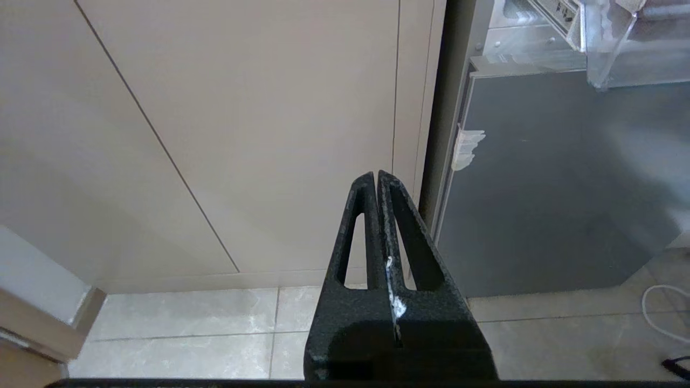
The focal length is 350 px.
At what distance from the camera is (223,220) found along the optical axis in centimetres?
86.9

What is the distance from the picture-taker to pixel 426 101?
0.64 m

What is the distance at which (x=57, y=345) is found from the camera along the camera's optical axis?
97.9 centimetres

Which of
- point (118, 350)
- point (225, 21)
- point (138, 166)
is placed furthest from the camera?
point (118, 350)

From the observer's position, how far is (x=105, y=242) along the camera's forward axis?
0.93 m

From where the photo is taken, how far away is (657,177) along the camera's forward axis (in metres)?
0.68

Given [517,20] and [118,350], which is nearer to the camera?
[517,20]

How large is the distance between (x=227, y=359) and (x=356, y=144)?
73.9cm

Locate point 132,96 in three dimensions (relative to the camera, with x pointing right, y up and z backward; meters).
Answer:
(-0.360, 0.171, -0.602)

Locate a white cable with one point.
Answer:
(644, 311)

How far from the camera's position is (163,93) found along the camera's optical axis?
0.60 m

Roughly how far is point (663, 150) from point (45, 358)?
152.7 cm

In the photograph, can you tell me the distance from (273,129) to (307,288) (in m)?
0.64

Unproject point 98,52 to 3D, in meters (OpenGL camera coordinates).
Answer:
(-0.375, 0.221, -0.541)

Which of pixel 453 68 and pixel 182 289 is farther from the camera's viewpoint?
pixel 182 289

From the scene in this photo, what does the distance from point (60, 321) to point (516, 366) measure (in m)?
1.28

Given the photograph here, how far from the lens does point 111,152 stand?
0.69 m

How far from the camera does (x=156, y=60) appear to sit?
0.55 metres
